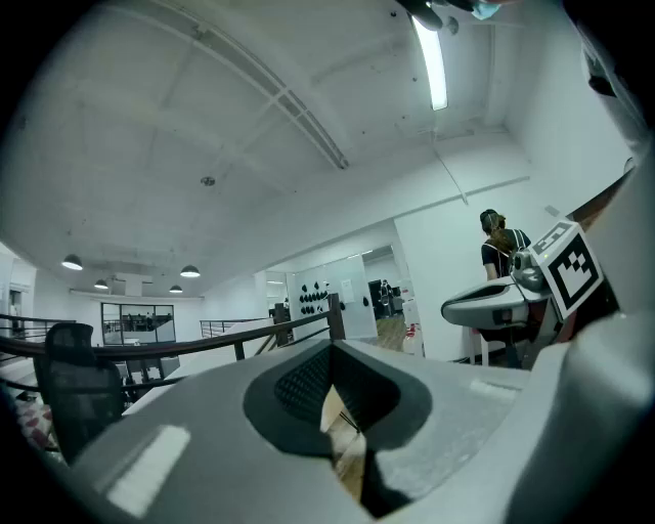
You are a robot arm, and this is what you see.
From the viewpoint of this photo, the surface at (330, 137) is 191 centimeters away.
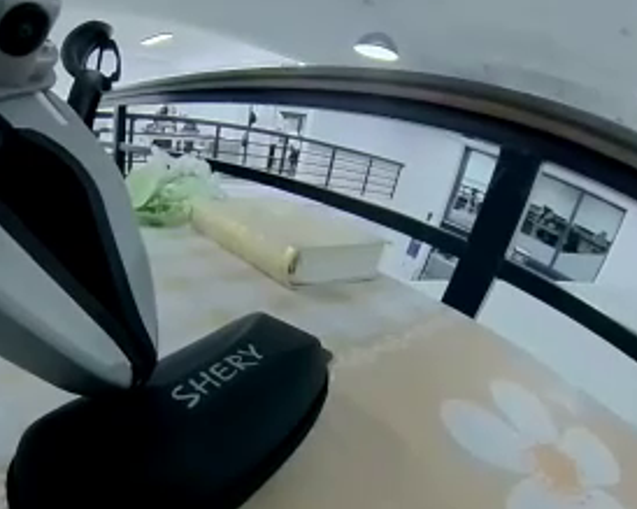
From the viewpoint of this photo, the surface at (122, 156) is 128 centimeters away.
